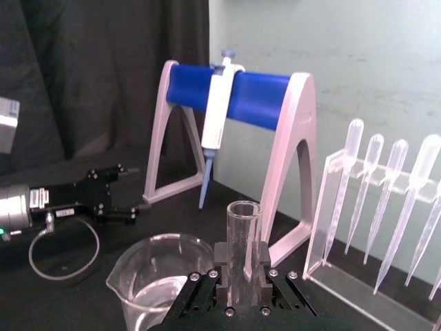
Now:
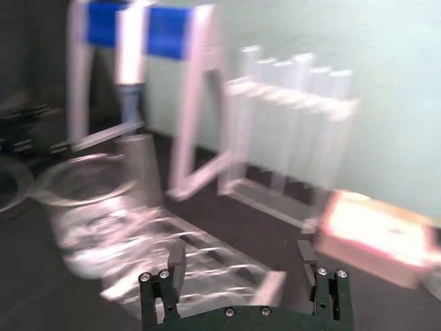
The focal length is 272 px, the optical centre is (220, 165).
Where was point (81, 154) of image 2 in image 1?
[150, 208]
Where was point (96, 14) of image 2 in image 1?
[183, 75]
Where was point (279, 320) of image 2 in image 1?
on the gripper
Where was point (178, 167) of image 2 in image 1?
hidden
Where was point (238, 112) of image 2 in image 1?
[332, 190]
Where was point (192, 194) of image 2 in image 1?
hidden
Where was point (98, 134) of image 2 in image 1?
[167, 187]
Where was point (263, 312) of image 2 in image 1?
on the gripper
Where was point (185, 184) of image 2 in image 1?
hidden
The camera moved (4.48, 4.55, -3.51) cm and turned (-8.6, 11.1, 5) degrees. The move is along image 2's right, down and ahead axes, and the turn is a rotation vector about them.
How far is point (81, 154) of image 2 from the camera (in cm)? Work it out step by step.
Match in image 1: (150, 208)
Lens distortion: small
Corrected for the turn = (150, 208) rotated by (8.6, -11.1, -5) degrees = (94, 177)
Parallax in y = 177 - 154 = 23 px
Pixels from centre = 177 - 165 = 12 px
Depth = (focal length × move down - pixels from centre × move ahead) / parallax = (272 × 4.55 - 12 × (-3.51)) / 23 = (1237.6 - (-42.12)) / 23 = 1279.72 / 23 = 55.6 cm
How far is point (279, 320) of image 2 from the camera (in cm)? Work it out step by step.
Match in image 1: it moves with the camera, so can't triangulate
Depth ≈ 9.5 cm
